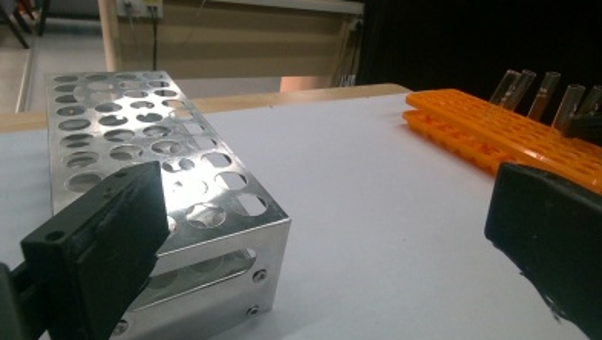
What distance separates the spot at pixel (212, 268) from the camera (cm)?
16 centimetres.

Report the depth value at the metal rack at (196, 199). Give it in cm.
17 centimetres.

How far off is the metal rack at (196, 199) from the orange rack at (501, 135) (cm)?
It's about 37 centimetres.

